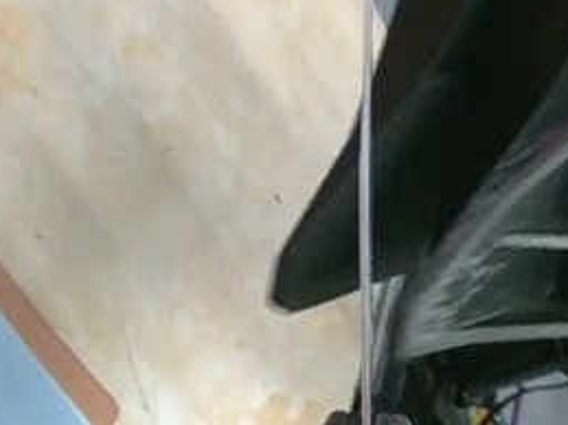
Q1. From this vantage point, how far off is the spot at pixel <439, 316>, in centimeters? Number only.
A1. 19.2

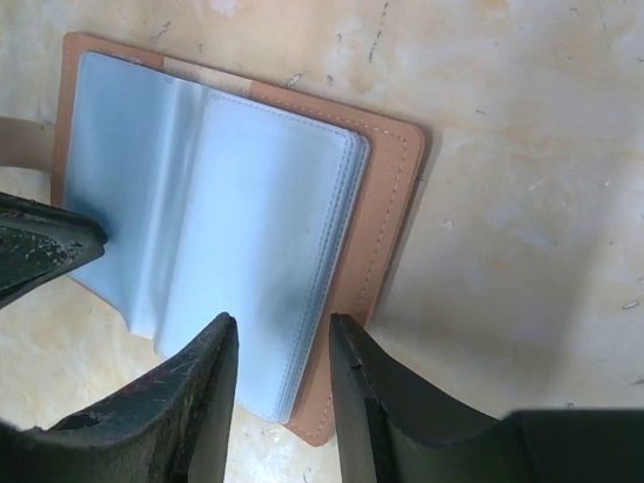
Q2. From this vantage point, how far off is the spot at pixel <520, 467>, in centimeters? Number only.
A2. 3.6

